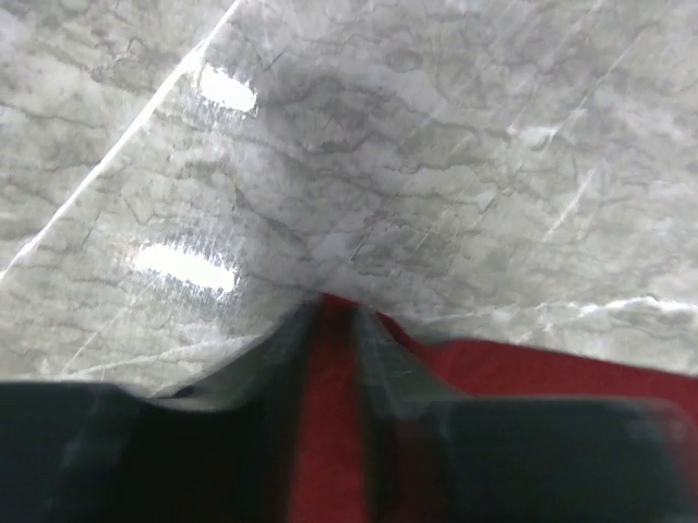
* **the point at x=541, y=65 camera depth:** 13cm.
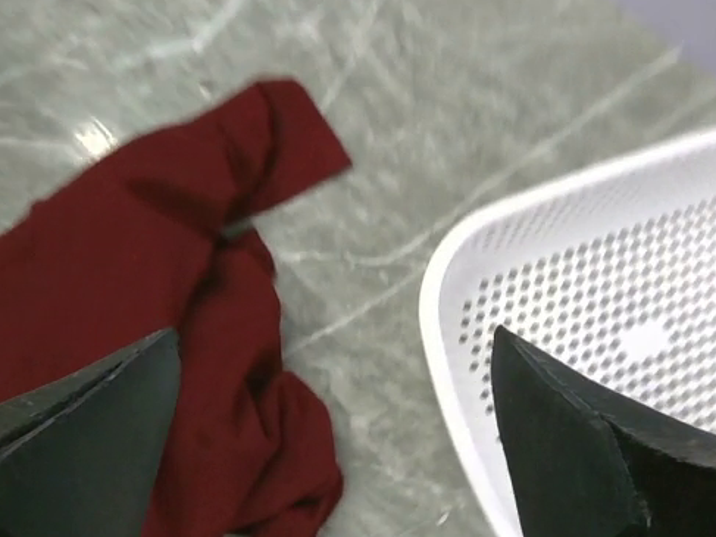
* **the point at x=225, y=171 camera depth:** 38cm.
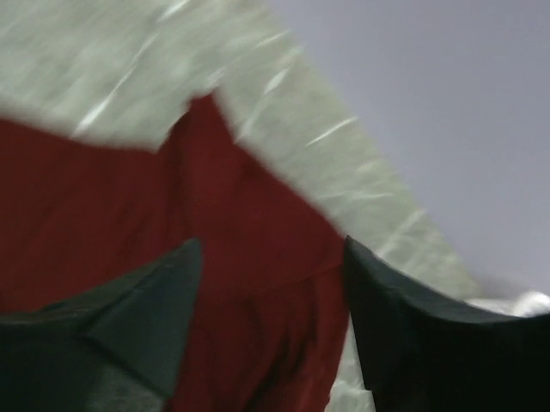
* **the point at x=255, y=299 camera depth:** 29cm.
